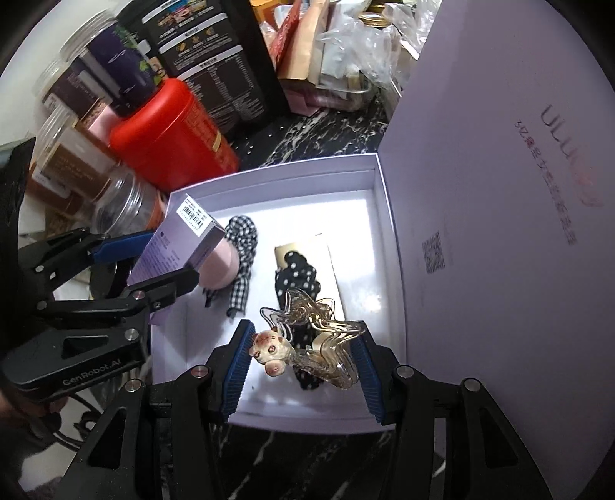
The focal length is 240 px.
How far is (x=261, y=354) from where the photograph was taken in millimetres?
96

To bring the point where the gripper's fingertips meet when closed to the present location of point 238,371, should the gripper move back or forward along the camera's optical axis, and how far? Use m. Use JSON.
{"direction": "back", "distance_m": 0.047}

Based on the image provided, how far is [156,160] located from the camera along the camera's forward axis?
0.18 metres

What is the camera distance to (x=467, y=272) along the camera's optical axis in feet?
0.27

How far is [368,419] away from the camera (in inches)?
5.75

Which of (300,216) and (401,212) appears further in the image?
(300,216)

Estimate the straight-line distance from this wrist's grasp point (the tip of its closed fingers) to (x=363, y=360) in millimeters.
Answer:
49

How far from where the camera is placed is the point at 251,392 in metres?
0.20

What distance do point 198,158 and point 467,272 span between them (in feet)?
0.81

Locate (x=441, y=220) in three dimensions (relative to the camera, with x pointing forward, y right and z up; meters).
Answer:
(0.101, 0.068, 0.021)

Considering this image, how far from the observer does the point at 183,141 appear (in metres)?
0.18

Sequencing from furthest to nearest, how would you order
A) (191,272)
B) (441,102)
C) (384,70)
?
(384,70) > (191,272) > (441,102)

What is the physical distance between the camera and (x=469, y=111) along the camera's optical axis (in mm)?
65

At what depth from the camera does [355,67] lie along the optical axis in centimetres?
20.3

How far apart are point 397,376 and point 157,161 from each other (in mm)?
250

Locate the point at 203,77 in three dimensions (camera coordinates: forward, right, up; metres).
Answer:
(0.195, -0.115, 0.214)

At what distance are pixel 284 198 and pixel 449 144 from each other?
19.0 cm

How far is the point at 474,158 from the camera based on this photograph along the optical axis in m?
0.07

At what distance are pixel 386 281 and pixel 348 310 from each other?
0.04m

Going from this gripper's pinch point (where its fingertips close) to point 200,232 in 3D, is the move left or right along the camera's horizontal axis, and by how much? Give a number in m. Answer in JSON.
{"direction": "left", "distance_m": 0.065}

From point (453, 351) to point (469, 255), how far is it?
0.04m

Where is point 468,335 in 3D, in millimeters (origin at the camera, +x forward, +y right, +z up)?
(79, 70, -31)

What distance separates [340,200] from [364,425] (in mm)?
207

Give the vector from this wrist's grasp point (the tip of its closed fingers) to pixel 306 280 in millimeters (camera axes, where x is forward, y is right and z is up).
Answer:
(32, 1, 24)

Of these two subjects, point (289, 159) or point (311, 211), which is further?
point (289, 159)

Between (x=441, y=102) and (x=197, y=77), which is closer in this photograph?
(x=441, y=102)

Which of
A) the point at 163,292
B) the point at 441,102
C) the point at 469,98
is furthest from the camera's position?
the point at 163,292
